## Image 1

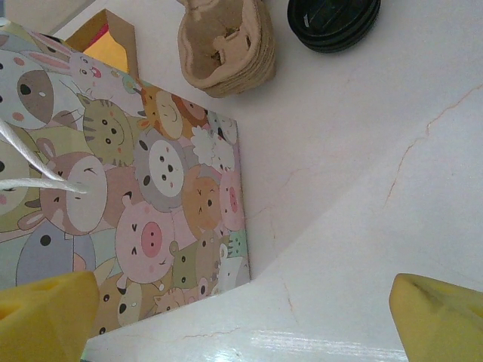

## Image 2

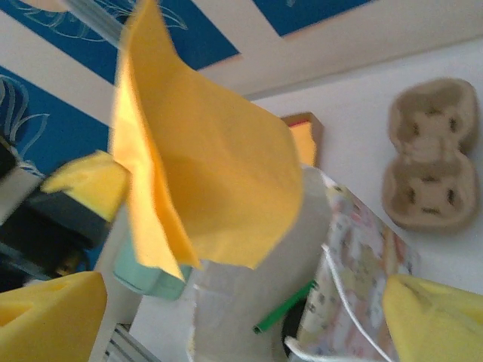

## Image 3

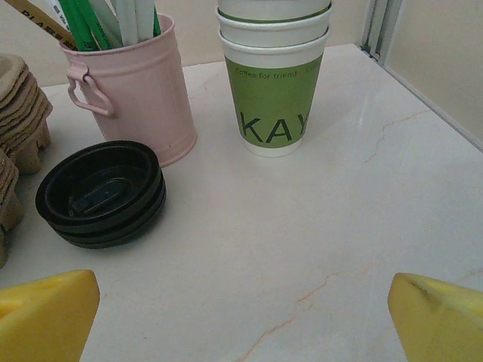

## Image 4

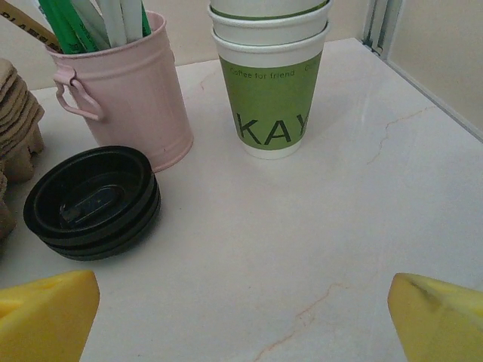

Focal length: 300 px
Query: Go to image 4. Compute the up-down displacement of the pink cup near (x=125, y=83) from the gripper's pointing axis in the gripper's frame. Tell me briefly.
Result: Shift 3.9 cm up to line up.
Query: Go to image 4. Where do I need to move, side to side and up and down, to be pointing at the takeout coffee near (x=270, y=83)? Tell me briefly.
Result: Jog 1.9 cm right and 3.9 cm up.
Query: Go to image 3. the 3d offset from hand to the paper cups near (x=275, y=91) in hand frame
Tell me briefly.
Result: I'd say 2.5 cm right, 3.1 cm up and 16.9 cm forward.
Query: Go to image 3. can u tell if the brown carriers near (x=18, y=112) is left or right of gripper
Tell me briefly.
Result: Looks like left.
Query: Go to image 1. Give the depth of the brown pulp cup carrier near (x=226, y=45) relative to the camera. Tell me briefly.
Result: I'd estimate 36.3 cm.
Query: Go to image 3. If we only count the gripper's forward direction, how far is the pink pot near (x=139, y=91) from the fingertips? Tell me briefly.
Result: About 17.1 cm.
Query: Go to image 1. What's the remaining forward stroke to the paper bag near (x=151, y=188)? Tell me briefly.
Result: 12.8 cm along the approach axis.
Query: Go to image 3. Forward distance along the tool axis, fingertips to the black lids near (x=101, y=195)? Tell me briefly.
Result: Looks like 13.2 cm.
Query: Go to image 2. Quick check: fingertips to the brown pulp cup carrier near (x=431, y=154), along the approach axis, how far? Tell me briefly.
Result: That'd be 29.9 cm.
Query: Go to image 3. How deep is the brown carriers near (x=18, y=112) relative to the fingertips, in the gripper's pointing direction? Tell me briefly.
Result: About 17.9 cm.
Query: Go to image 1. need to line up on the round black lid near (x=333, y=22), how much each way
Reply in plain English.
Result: 9.4 cm right and 8.2 cm up in the end effector's frame.
